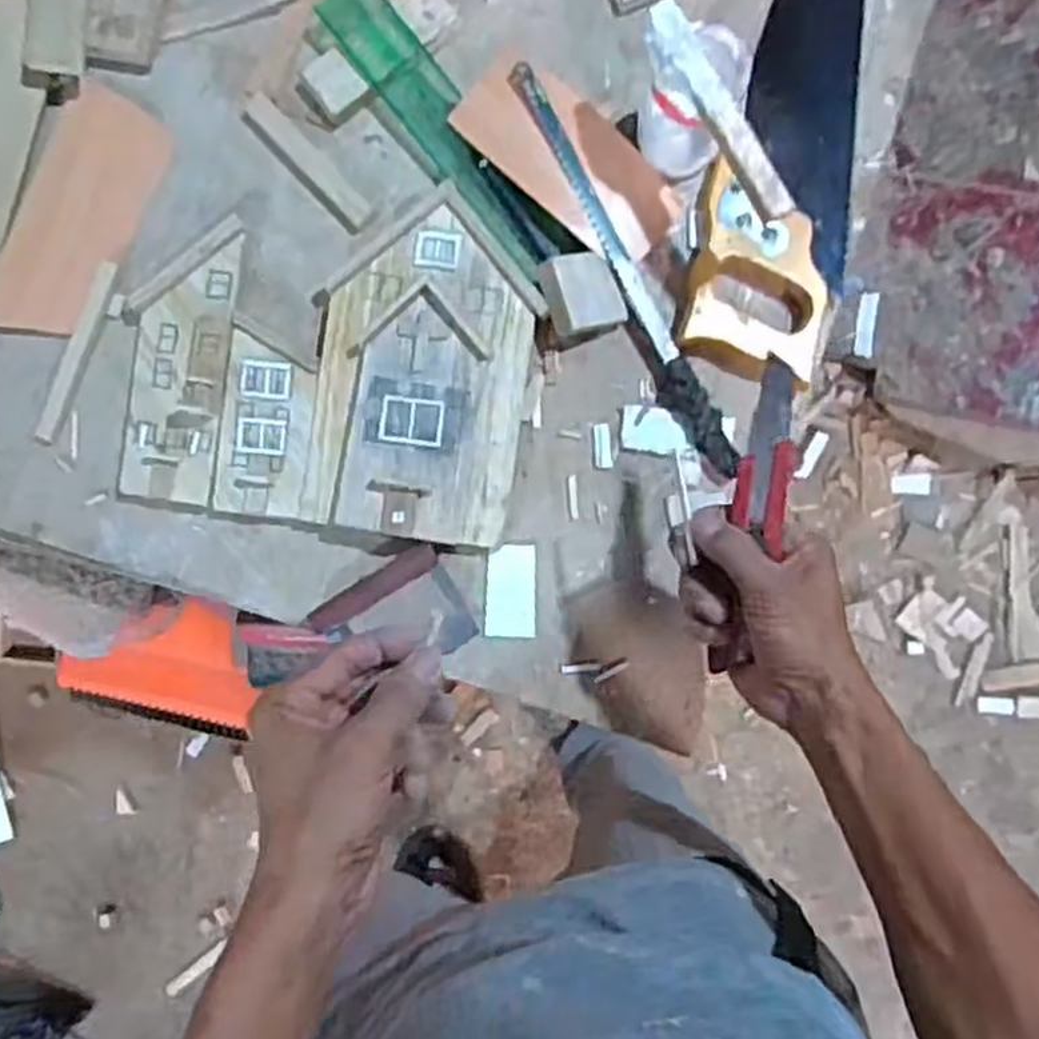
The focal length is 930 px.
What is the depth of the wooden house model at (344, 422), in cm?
64.4
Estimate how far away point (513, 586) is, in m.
0.648
